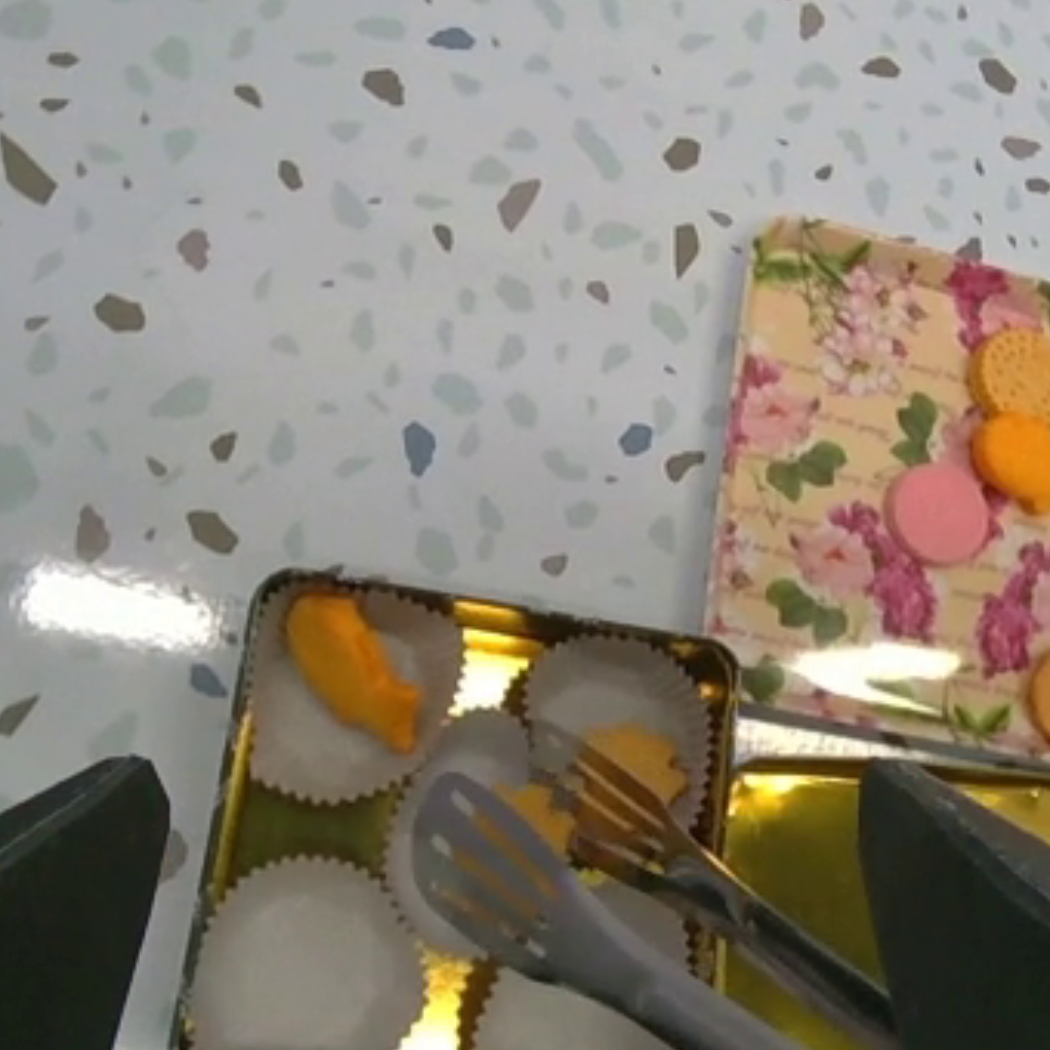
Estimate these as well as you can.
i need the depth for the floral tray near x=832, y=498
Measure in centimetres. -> ~50.4 cm
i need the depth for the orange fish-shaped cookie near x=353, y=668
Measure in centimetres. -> ~41.4 cm
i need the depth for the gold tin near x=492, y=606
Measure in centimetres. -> ~42.0 cm
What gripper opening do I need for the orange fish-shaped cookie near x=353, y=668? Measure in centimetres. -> ~3.1 cm
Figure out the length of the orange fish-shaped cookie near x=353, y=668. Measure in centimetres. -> ~6.6 cm
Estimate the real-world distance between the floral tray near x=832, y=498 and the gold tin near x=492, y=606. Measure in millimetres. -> ~166 mm
